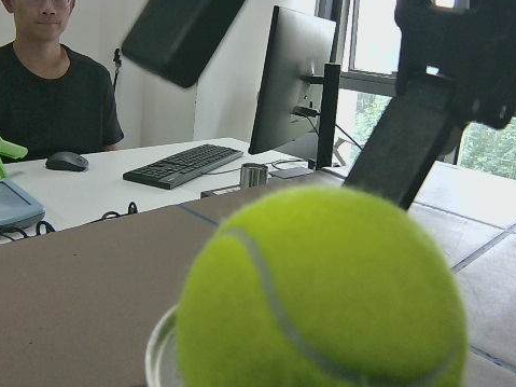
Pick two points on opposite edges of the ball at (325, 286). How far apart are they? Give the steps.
Physical size ≈ 9.1 cm
Edges: (184, 286), (456, 286)
Apparent size = 456 − 184 = 272 px
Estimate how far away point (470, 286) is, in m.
0.637
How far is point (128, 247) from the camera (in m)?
0.659
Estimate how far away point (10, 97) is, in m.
1.383
